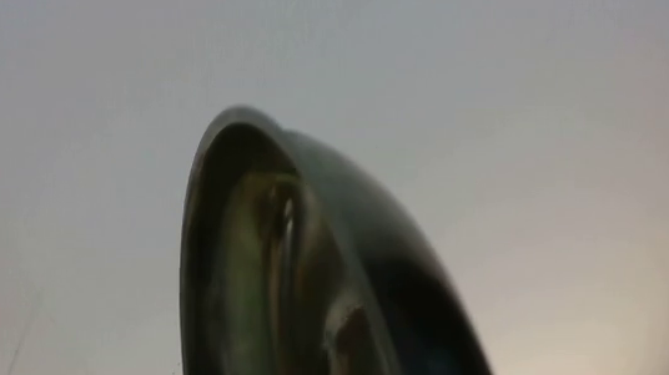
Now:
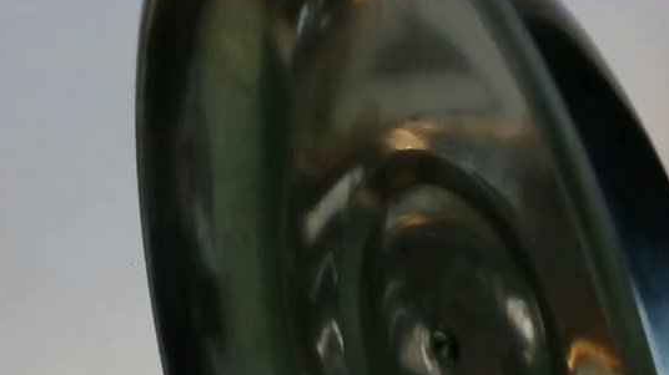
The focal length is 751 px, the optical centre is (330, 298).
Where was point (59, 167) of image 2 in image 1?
[116, 283]
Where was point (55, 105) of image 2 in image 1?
[117, 227]
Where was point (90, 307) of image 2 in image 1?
out of view
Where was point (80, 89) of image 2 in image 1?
[140, 212]
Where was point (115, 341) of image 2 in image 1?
out of view
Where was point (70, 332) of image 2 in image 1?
out of view
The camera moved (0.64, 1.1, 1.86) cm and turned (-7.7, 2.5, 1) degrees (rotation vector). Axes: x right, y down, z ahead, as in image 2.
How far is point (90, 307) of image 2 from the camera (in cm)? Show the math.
In image 1: out of view, so can't triangulate
Depth ~ 69.4 cm
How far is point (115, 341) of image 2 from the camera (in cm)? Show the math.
In image 1: out of view, so can't triangulate
Depth ~ 72.7 cm
